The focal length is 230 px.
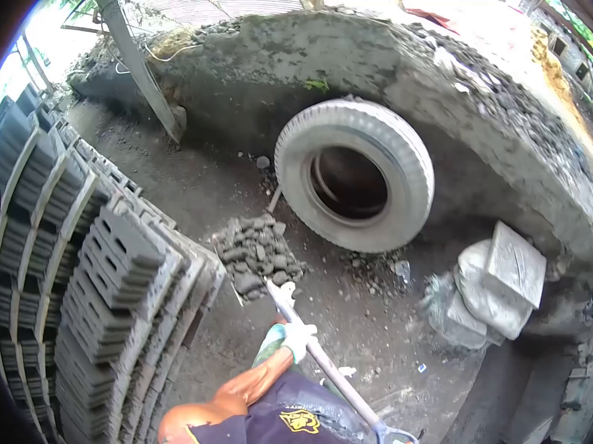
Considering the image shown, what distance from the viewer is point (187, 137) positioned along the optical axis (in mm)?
1501

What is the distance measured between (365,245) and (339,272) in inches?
9.13

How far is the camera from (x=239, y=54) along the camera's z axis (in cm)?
88.3

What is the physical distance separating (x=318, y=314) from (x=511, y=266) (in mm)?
1056

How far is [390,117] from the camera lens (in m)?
0.716

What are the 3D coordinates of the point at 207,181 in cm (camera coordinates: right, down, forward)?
(-60.2, -27.2, 144.6)

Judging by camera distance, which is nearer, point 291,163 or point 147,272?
point 147,272

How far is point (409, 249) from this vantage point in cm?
115.1

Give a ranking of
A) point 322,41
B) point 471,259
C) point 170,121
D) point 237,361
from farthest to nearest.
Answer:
point 170,121 → point 237,361 → point 471,259 → point 322,41

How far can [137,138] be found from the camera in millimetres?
1568

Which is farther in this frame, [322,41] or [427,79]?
[322,41]

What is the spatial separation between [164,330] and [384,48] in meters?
1.439

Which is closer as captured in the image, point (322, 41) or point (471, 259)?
point (322, 41)

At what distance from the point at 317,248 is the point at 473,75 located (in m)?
1.186

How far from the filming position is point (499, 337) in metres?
0.751

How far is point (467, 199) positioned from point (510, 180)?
26.4 cm

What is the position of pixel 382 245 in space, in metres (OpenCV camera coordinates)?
(0.419, 0.117, 1.055)

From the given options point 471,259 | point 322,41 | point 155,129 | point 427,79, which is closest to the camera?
point 427,79

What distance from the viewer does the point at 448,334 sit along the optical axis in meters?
0.993

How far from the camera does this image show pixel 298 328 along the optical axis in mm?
584

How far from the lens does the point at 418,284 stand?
111.7 cm

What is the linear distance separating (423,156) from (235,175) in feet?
3.759

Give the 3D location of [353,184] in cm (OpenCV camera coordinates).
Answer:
(32.0, -21.1, 124.7)
